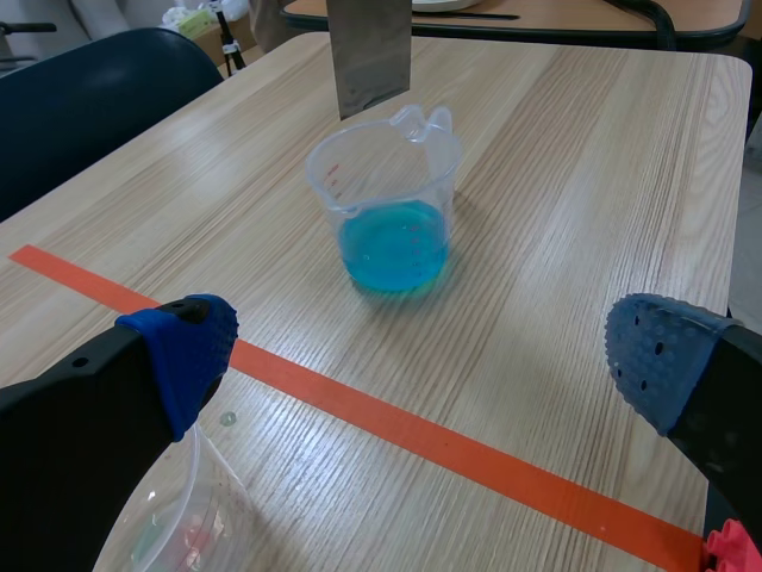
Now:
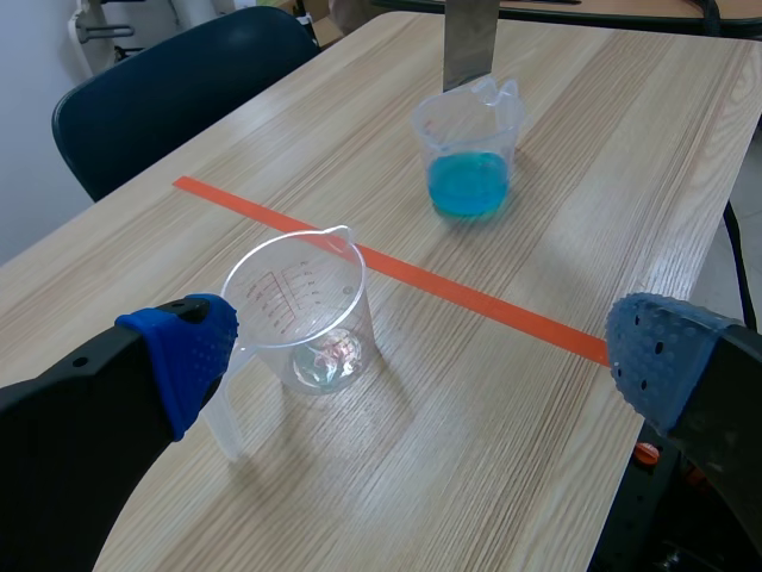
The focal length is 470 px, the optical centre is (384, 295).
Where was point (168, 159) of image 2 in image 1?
[12, 221]
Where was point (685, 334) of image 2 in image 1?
on the gripper
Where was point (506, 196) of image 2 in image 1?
[447, 260]
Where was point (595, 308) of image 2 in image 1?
[584, 435]
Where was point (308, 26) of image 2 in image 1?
[236, 55]
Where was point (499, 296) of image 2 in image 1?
[443, 421]
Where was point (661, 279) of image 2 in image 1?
hidden
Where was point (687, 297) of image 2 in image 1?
hidden
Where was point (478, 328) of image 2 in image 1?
[413, 482]
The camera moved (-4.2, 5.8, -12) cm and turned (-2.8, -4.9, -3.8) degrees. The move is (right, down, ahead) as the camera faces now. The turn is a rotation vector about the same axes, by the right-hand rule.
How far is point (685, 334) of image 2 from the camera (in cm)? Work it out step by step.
Same point in image 1: it moves with the camera, so can't triangulate
Depth by eye ≈ 8.6 cm
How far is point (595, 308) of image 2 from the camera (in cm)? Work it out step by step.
Same point in image 1: (584, 435)
Lens distortion: small
Corrected for the turn = (584, 435) rotated by (2.8, 4.9, 3.8) degrees = (621, 430)
Disparity in y = 430 − 308 = 122 px
Pixels from centre = 430 − 295 = 135 px
Depth = (focal length × move down − pixels from centre × move ahead) ÷ disparity = (470 × 5.8 − 135 × (-12)) ÷ 122 = (2726 − (-1620)) ÷ 122 = 4346 ÷ 122 = 35.6 cm
